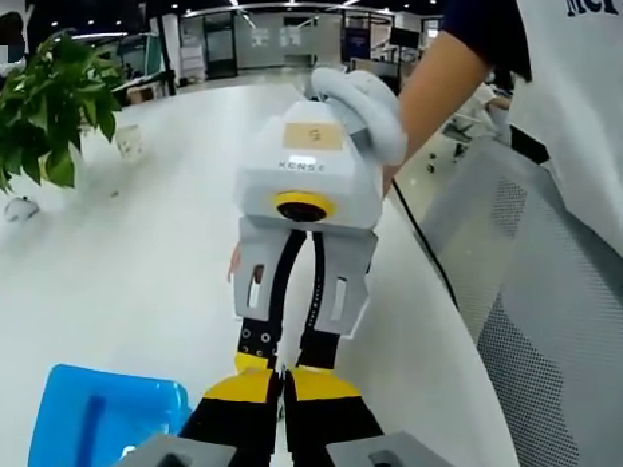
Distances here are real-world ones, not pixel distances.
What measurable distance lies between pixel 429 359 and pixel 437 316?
0.172ft

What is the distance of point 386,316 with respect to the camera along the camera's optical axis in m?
0.261

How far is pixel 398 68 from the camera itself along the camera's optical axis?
4315 mm

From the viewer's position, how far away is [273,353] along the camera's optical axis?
0.523 ft

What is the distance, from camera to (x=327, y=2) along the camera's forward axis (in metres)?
4.510

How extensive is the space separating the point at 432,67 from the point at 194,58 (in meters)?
6.530

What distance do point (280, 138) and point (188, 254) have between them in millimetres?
253

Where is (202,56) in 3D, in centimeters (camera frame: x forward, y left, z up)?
(496.0, 224.3, 391.8)

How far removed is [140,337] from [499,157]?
0.431 meters

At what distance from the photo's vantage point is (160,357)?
0.209m

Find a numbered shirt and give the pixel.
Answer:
(595, 94)

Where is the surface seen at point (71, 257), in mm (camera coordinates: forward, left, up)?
(297, 344, -33)

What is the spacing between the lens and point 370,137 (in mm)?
124

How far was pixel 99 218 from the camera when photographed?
0.373m

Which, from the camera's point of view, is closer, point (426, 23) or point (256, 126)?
point (256, 126)

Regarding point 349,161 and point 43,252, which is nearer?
point 349,161

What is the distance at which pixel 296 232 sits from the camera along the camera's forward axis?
173 millimetres

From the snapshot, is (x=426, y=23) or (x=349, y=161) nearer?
(x=349, y=161)
